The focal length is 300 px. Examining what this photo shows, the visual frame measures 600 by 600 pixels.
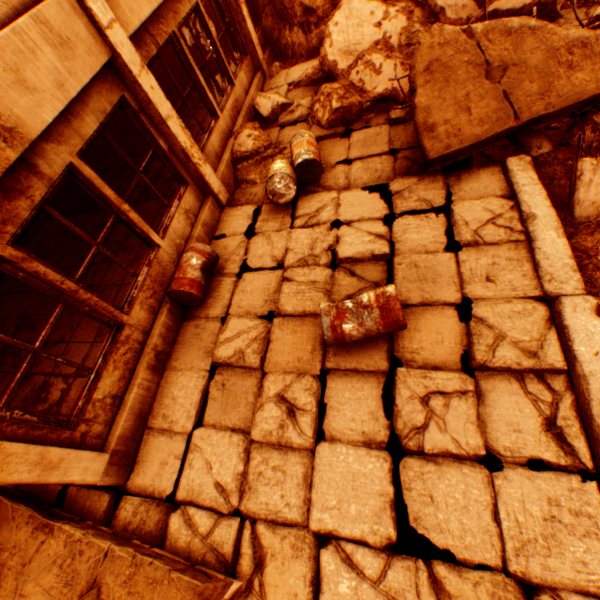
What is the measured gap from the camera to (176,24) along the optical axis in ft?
17.7

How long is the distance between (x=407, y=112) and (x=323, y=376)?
550 centimetres

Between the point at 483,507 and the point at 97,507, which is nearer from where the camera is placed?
the point at 483,507

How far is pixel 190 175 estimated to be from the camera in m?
5.57

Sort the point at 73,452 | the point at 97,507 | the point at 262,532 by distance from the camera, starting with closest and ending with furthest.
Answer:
the point at 262,532, the point at 73,452, the point at 97,507

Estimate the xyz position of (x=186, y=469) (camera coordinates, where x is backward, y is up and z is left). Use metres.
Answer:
(-3.68, -2.08, 1.40)

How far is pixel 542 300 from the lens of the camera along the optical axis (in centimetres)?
342

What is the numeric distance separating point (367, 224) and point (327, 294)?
1.41 metres

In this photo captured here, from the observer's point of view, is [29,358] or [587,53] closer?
[29,358]

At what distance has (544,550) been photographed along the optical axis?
7.94ft

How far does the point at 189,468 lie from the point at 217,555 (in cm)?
95

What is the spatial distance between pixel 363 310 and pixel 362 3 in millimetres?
7315

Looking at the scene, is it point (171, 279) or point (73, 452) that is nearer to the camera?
point (73, 452)

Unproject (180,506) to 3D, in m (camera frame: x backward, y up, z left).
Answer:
(-3.52, -2.43, 1.40)

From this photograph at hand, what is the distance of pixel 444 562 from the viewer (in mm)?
2582

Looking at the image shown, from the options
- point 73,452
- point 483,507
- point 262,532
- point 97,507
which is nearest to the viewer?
point 483,507

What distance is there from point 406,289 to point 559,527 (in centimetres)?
259

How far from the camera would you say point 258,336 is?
428 cm

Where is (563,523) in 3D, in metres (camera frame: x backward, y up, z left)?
(-2.46, -1.84, -2.17)

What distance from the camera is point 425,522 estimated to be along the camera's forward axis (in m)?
2.77

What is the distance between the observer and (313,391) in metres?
3.63

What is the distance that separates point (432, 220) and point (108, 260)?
5.95 metres

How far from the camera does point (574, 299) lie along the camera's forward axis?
127 inches
